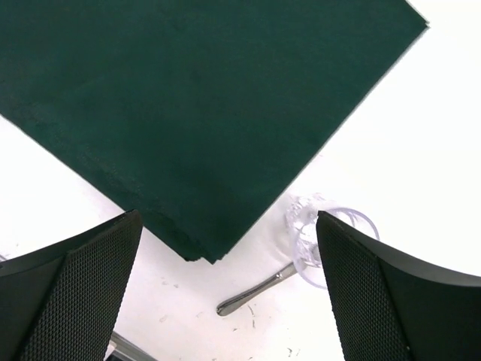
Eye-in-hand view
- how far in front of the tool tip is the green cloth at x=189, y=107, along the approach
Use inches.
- 7.3 inches
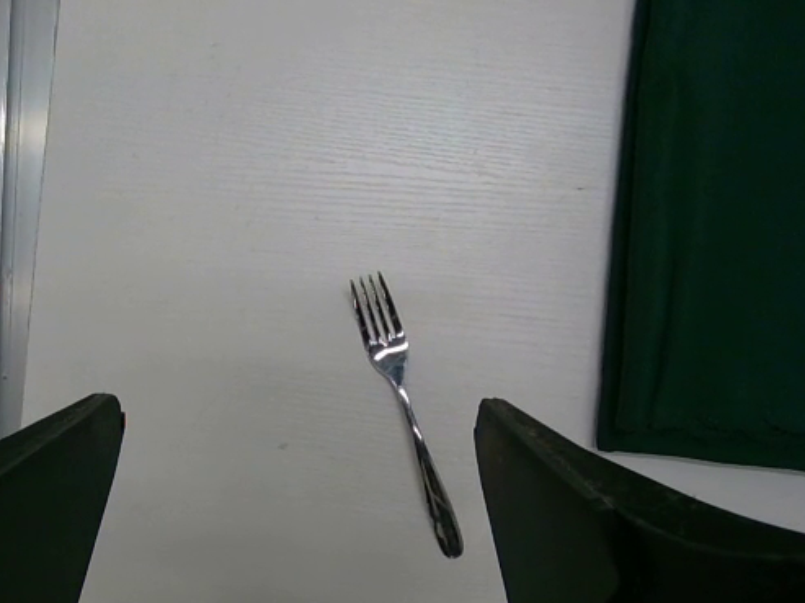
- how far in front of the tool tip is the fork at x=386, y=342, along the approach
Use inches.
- 5.7 inches
